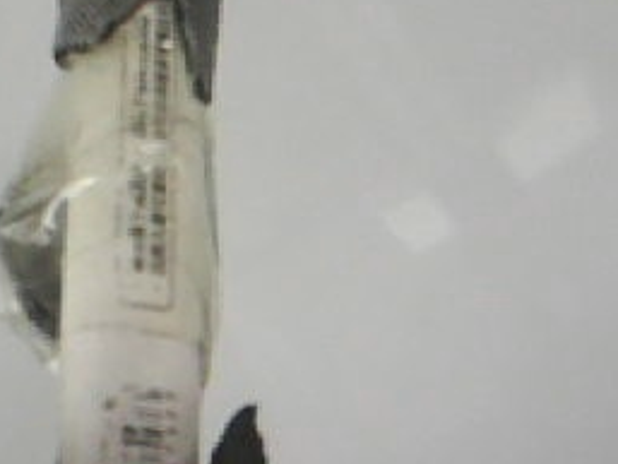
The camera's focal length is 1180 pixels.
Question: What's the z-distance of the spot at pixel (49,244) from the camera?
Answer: 12.6 cm.

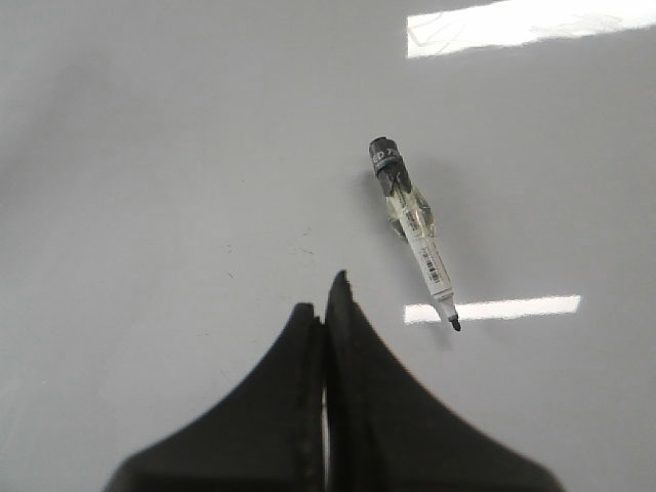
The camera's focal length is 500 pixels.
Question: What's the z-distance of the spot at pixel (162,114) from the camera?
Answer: 39.2 cm.

